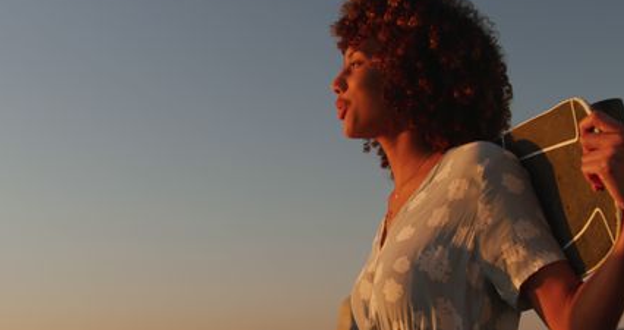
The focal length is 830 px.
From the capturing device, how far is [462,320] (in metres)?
1.38

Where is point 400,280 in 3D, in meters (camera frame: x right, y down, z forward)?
(0.15, 0.20, 1.42)

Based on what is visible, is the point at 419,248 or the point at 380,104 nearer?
the point at 419,248

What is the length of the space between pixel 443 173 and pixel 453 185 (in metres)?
0.06

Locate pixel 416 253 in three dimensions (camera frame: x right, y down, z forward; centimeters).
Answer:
(18, 15, 142)

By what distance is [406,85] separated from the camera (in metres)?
1.66

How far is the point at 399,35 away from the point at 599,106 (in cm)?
54

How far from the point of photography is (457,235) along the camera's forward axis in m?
1.40

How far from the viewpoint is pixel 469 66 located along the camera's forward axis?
166 cm

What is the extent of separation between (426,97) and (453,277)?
1.38ft

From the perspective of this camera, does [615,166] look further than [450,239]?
No

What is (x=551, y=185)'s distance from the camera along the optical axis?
138 cm

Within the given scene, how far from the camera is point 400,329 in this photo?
1.45 meters

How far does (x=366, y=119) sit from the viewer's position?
1.70 metres

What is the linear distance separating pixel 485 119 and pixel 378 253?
35cm

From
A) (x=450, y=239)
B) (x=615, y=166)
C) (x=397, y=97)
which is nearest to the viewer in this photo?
(x=615, y=166)

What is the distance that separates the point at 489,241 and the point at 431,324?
17 centimetres

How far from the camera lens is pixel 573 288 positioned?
4.17ft

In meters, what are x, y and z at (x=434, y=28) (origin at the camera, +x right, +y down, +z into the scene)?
(0.25, -0.28, 1.68)

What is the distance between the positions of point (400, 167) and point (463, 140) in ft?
0.48

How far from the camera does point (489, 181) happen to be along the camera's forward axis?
139cm

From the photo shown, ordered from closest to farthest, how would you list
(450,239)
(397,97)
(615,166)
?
(615,166)
(450,239)
(397,97)

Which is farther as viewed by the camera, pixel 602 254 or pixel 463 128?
pixel 463 128
